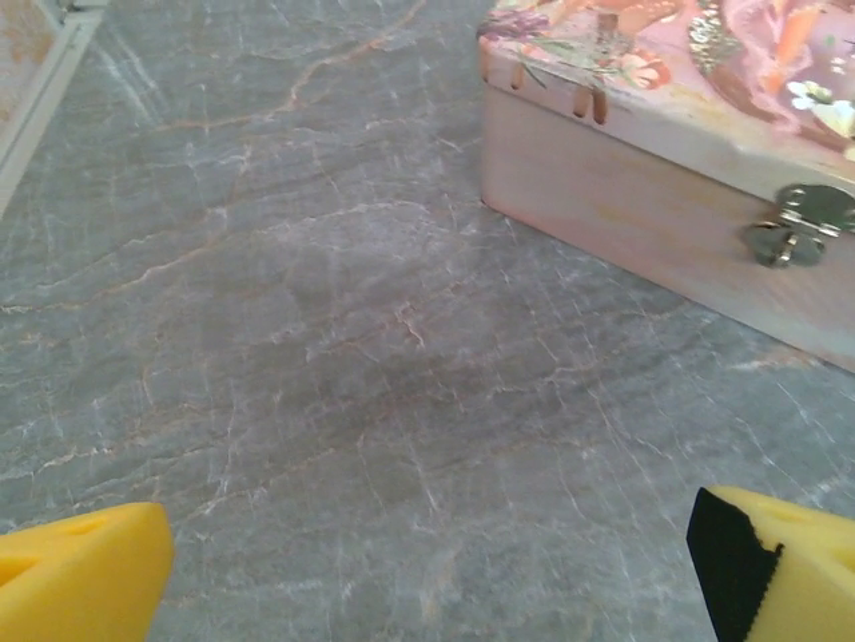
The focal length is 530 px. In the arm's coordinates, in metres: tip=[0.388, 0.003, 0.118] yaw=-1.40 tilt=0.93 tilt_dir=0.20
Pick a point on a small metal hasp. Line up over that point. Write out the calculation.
Small metal hasp: pixel (815, 213)
Spot straight below the gripper: (444, 555)
Gap right in the picture ~ 0.113 m
Gap up in the picture ~ 0.086 m
Picture right, in the arm's axes = (cos(yaw), sin(yaw)) = (cos(-1.40), sin(-1.40)) = (0.170, -0.985)
Picture up, in the arm's axes = (-sin(yaw), cos(yaw)) = (0.985, 0.170)
Move = gap right * picture right + gap up * picture up = 0.113 * (0.170, -0.985) + 0.086 * (0.985, 0.170) = (0.104, -0.097) m
Target = tip + move = (0.388, 0.003) + (0.104, -0.097) = (0.492, -0.094) m
Distance to move = sqrt(0.104**2 + (-0.097)**2) = 0.142 m
Lined up to begin with (within 0.02 m)? 0.142 >= 0.02, so no
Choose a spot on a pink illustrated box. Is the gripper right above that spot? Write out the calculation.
Pink illustrated box: pixel (669, 137)
Spot straight below the gripper: (444, 555)
Gap right in the picture ~ 0.075 m
Gap up in the picture ~ 0.113 m
Picture right, in the arm's axes = (cos(yaw), sin(yaw)) = (cos(-1.40), sin(-1.40)) = (0.170, -0.985)
Picture up, in the arm's axes = (-sin(yaw), cos(yaw)) = (0.985, 0.170)
Move = gap right * picture right + gap up * picture up = 0.075 * (0.170, -0.985) + 0.113 * (0.985, 0.170) = (0.124, -0.055) m
Target = tip + move = (0.388, 0.003) + (0.124, -0.055) = (0.512, -0.052) m
Distance to move = sqrt(0.124**2 + (-0.055)**2) = 0.136 m
Lined up (within 0.02 m)? 0.136 >= 0.02, so no
